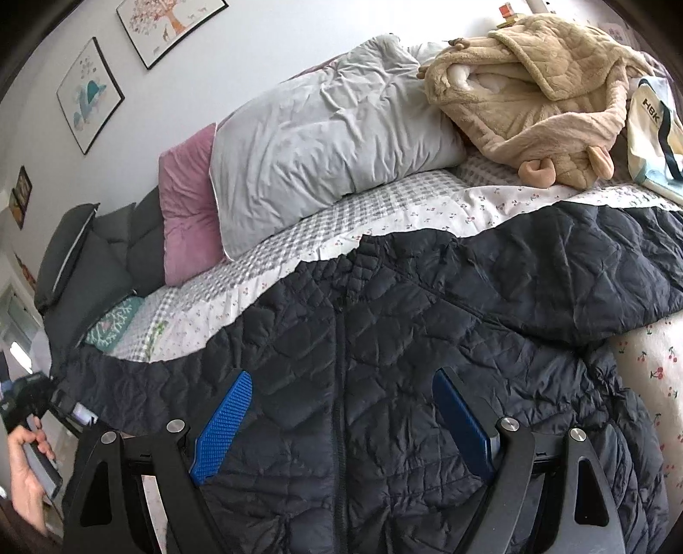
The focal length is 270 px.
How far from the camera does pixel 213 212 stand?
2.918ft

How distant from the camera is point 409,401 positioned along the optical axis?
244 millimetres

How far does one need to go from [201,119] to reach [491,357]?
4.229 ft

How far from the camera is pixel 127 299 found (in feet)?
3.345

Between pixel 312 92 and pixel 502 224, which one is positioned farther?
pixel 312 92

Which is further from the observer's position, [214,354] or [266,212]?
[266,212]

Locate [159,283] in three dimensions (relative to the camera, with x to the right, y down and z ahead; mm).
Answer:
(-864, 13, 1049)

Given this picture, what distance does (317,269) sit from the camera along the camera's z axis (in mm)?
469

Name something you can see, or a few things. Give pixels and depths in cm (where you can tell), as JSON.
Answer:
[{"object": "beige fleece garment", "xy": [536, 92]}, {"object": "pink cushion", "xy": [187, 212], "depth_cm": 91.4}, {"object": "bed", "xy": [428, 200], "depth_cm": 52.1}, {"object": "tote bag", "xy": [656, 131]}, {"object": "large black quilted jacket", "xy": [385, 324], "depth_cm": 34.2}, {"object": "grey pillow", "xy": [316, 139], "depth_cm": 65.3}]

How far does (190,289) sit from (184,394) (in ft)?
1.629

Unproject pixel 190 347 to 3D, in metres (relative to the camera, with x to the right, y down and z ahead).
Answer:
(-0.352, 0.158, 0.527)

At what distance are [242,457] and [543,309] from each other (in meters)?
0.402

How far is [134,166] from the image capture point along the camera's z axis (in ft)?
3.188

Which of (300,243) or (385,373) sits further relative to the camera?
(300,243)

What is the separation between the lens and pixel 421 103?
607mm

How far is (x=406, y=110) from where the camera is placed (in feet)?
2.029

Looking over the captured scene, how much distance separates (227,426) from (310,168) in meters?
0.672

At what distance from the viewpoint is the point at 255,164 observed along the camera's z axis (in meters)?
0.708
